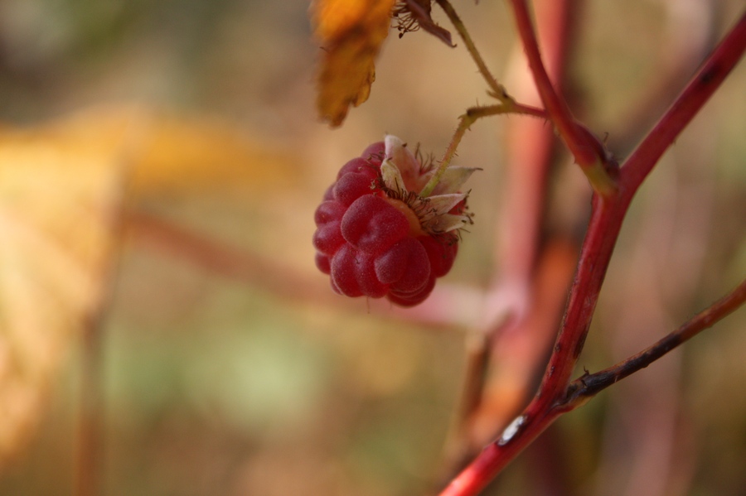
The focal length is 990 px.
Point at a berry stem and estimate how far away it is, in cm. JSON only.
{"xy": [466, 125], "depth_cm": 8.7}
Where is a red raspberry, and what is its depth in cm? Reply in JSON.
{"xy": [388, 225], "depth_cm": 9.4}
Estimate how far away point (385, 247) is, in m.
0.094
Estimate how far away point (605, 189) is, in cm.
8.4
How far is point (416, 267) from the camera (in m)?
0.095
